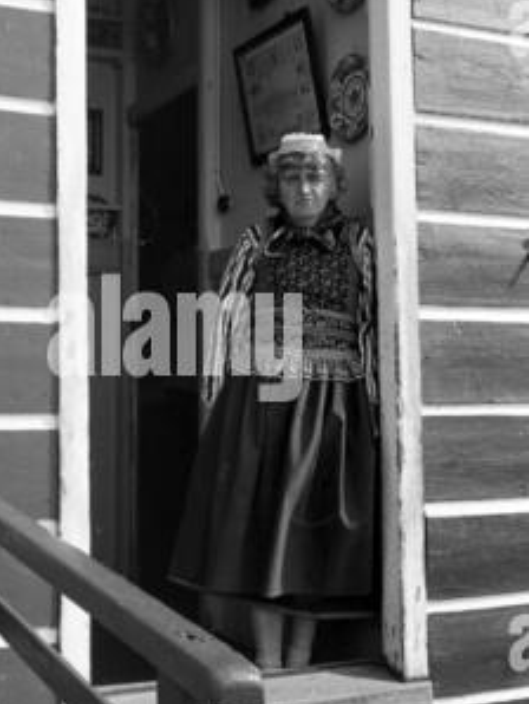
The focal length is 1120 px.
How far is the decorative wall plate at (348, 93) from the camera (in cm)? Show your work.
Opposite edges: (348, 53), (348, 144)
Actual size: about 27.9 cm
Size in pixels = 144 - 53 = 91 px
Depth = focal length * actual size / size in pixels = 1120 * 27.9 / 91 = 343.4 cm
